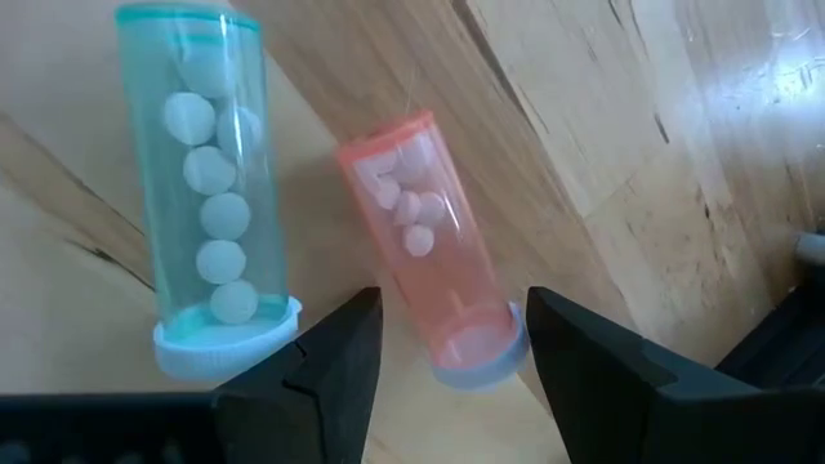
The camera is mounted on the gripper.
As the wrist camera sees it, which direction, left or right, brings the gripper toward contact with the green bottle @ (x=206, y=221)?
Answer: left
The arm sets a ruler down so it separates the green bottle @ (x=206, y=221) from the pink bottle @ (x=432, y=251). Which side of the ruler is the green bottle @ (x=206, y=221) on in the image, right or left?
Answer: left
